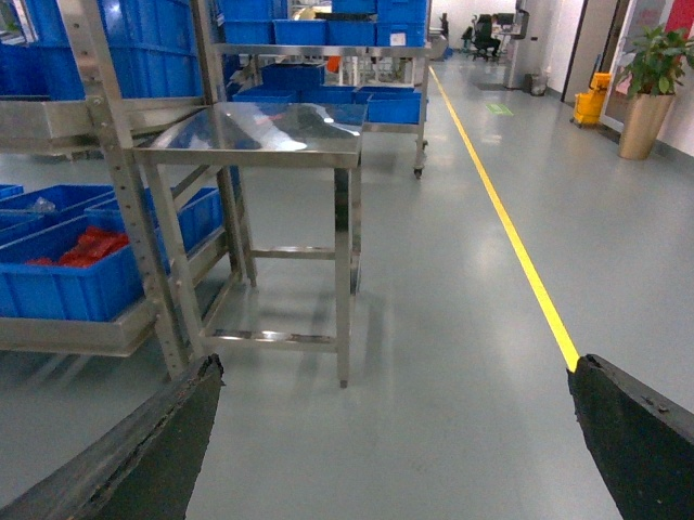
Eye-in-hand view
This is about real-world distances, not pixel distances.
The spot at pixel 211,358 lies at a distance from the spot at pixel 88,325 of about 1.2 metres.
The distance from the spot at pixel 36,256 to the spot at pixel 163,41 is 0.8 metres.
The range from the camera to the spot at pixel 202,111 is 1.5 metres.
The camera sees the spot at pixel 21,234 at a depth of 1.4 metres.
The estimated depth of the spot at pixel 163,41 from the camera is 1.3 metres.
